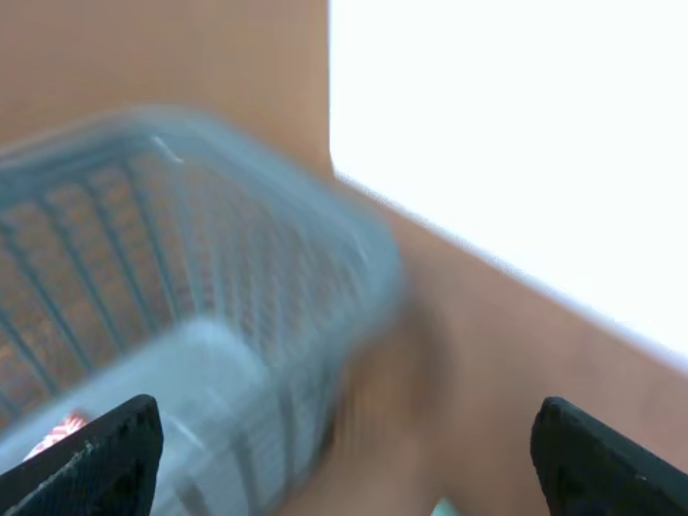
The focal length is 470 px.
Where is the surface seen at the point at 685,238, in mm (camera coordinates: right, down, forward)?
(387, -22, 523)

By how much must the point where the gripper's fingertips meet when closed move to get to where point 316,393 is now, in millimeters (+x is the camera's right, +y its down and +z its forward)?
(-18, 59, 225)

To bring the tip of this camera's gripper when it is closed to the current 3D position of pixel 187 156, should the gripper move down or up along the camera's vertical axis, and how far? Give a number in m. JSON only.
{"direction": "up", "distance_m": 0.124}

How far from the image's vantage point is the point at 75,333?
1.466 ft

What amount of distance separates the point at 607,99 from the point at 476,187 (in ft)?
0.691

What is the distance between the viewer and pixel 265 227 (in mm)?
383

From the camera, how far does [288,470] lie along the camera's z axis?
0.389 m

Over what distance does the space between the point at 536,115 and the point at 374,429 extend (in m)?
0.419

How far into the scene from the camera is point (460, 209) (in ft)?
2.383

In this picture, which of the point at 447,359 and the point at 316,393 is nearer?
the point at 316,393

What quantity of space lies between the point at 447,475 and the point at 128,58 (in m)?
0.551

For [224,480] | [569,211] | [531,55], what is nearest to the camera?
[224,480]

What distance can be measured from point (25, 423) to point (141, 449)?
0.462 m

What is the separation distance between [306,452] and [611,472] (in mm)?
362

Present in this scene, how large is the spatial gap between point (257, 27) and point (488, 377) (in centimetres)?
52.7

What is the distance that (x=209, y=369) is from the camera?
1.642ft

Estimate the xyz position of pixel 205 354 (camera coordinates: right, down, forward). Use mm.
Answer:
(-152, 107, 512)

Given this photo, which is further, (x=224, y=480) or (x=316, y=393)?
(x=316, y=393)

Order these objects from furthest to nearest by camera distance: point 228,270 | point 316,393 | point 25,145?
1. point 228,270
2. point 25,145
3. point 316,393

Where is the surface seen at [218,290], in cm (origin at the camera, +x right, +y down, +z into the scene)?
(-13.8, 3.6, 51.2)

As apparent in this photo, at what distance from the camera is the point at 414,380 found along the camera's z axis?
0.539 m

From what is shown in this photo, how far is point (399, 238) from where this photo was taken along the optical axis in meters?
0.717

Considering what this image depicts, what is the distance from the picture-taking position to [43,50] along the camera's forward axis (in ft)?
1.447

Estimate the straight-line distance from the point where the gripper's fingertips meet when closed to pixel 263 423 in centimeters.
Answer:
19.2

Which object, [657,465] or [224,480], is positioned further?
[224,480]

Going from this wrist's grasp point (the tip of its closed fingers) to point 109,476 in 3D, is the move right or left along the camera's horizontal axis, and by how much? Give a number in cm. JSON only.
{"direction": "left", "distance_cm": 3.9}

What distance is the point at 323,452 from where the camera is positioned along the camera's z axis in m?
0.476
